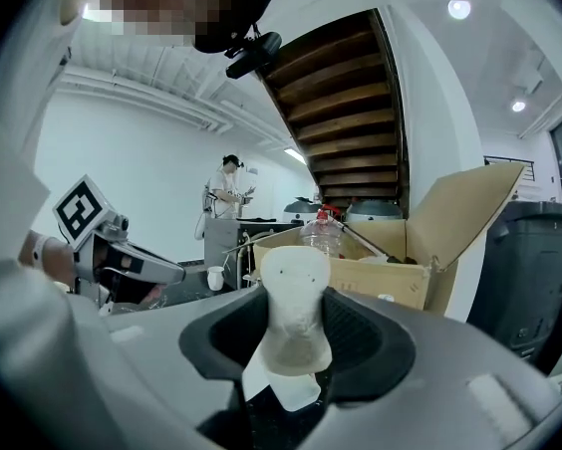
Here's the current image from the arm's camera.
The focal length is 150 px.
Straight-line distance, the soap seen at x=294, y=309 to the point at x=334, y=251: sixty-two centimetres.
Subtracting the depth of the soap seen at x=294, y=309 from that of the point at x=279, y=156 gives three hundred thirty-two centimetres.
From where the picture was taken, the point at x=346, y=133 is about one hundred forty-nine centimetres away.
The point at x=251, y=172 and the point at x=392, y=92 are two hundred sixty-four centimetres apart.
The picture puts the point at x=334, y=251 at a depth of sixty-six centimetres.
